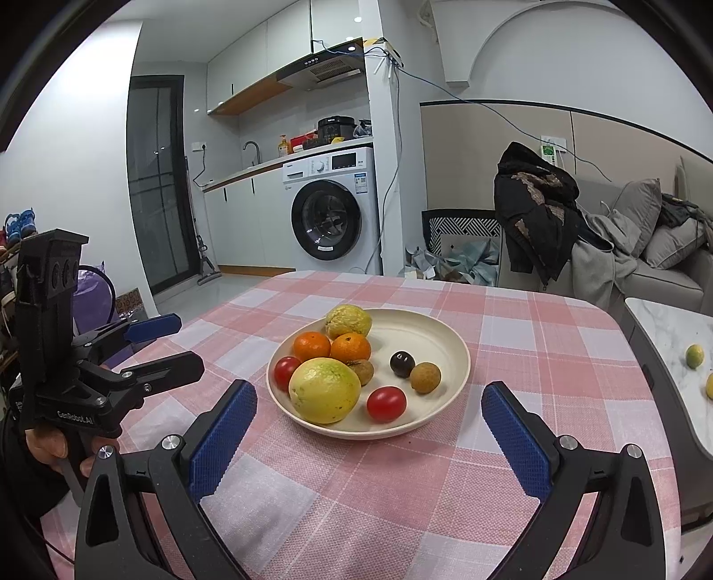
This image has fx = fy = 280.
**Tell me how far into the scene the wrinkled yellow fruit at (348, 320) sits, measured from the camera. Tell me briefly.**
Roughly 291 mm.

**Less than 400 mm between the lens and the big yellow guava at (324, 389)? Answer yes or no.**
yes

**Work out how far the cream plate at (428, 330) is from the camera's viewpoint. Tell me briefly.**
Maybe 301 mm.

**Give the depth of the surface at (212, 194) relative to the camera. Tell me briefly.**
Close to 1954 mm.

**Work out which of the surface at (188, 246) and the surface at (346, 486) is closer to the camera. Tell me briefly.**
The surface at (346, 486) is the nearer one.

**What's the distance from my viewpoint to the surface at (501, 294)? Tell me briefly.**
Around 396 mm.

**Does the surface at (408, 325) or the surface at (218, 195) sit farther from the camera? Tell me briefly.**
The surface at (218, 195), I'd say.

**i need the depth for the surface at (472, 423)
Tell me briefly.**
195 mm.

